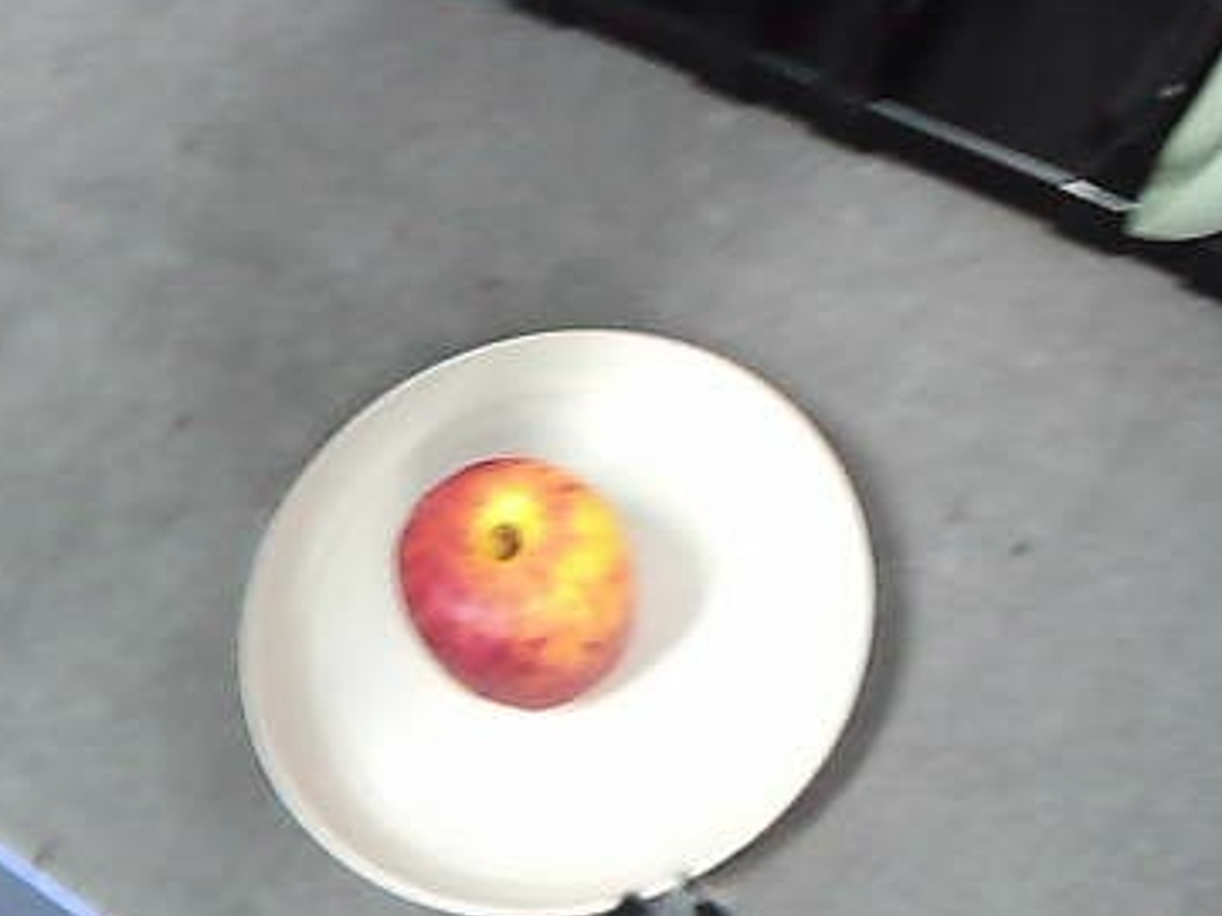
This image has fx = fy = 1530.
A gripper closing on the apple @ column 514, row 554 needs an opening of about 7.6 centimetres.
